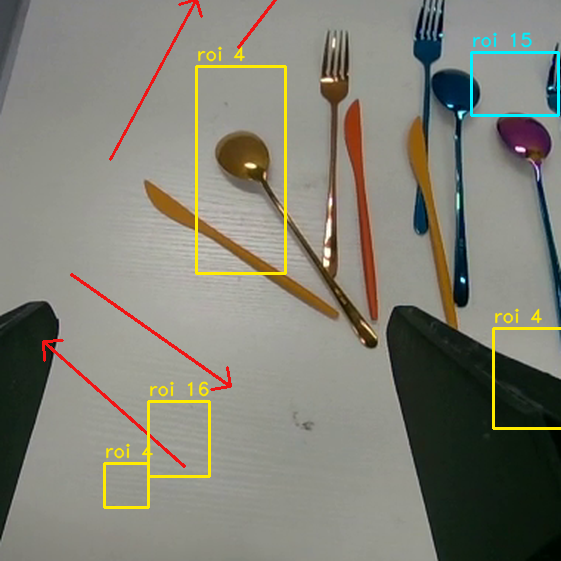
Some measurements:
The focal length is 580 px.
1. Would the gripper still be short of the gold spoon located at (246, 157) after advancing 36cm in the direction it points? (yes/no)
No.
